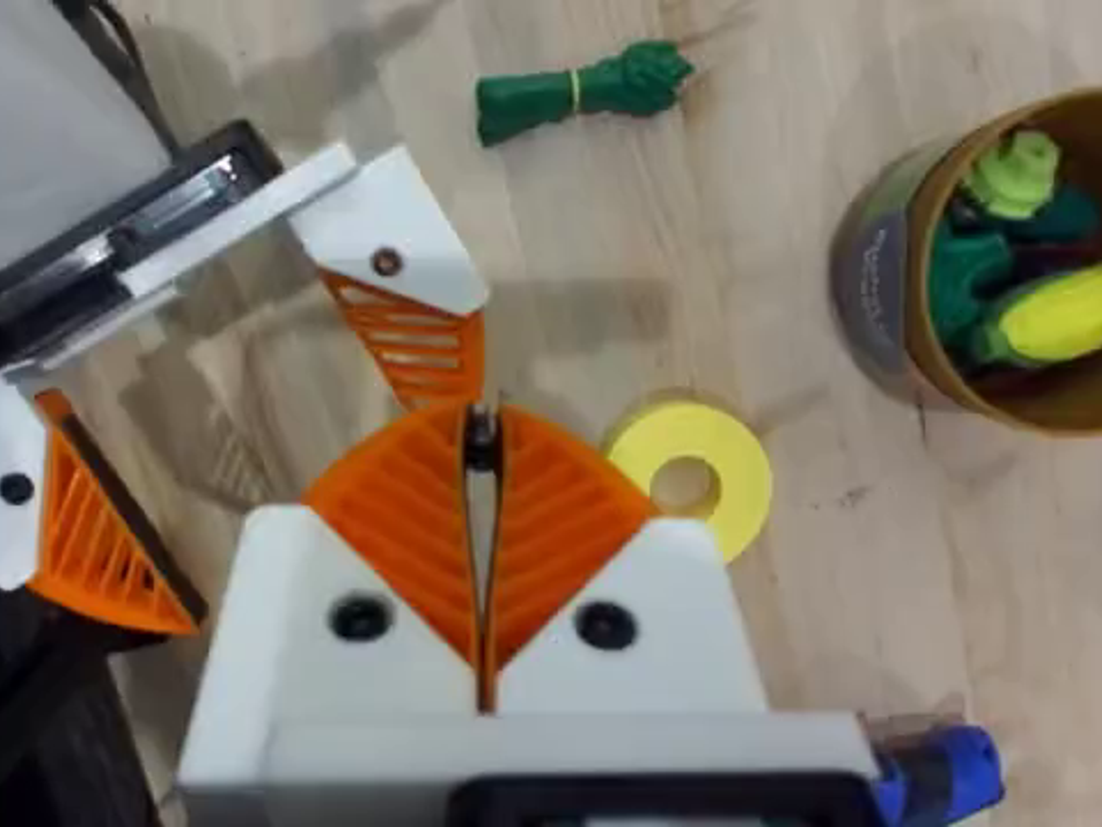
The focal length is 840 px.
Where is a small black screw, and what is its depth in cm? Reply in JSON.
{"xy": [17, 485], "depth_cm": 25.4}
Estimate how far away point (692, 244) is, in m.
0.425
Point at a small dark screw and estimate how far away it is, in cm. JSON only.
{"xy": [363, 612], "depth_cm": 14.5}
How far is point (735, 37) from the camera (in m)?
0.412
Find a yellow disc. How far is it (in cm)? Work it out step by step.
Location: (669, 433)
Endpoints: (637, 411), (766, 519)
Size in pixels = √((766 − 637)² + (519 − 411)²) = 168 px
Actual size ≈ 8.7 cm
Distance from the camera = focal length × actual size / size in pixels = 840 × 8.7 / 168 = 43.5 cm
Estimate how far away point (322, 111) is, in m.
0.410
